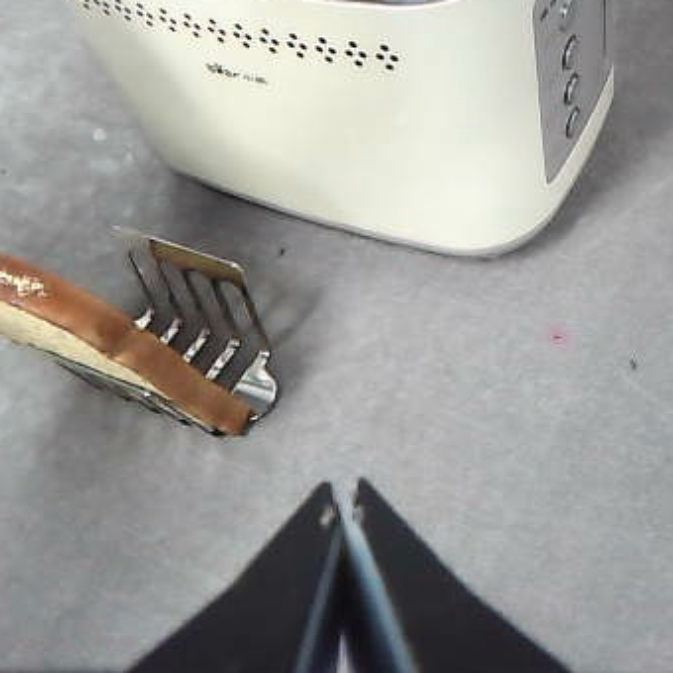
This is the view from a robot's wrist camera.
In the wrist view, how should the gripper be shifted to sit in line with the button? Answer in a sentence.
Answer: In the plane perpendicular to the gripper's axis, the tool must move to align with the button by 95 millimeters to the right and 45 millimeters up.
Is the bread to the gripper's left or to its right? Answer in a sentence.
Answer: From the hand's current position, the bread is to the left.
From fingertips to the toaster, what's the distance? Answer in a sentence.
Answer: Right now, the toaster is 275 millimeters from the gripper tips.
